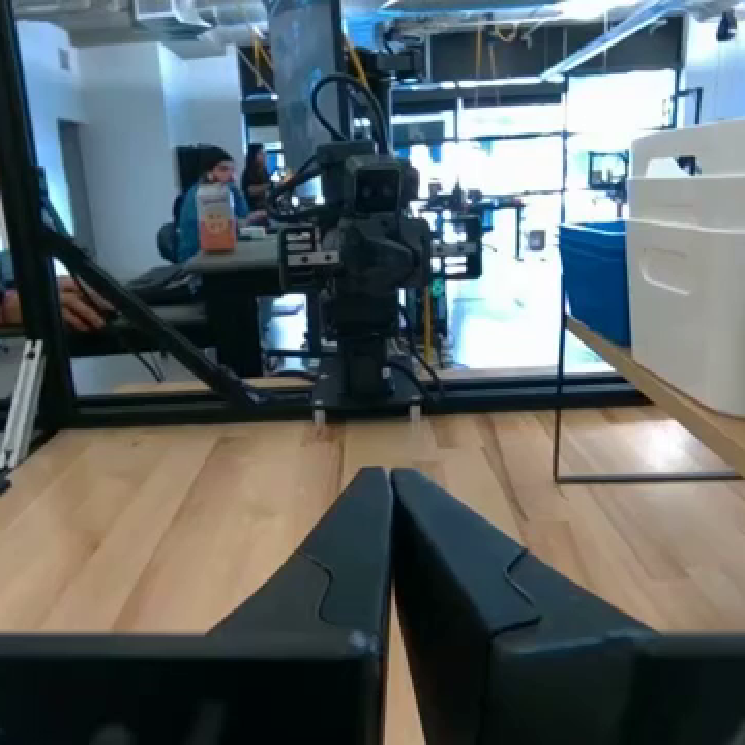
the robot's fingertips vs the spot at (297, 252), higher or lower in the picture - Lower
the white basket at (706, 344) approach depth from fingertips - 19.1 centimetres
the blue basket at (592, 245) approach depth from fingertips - 35.1 centimetres
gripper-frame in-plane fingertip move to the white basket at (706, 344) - Right 15.6 centimetres / down 3.6 centimetres
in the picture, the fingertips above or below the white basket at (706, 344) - Below
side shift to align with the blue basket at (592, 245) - Right 16.0 centimetres
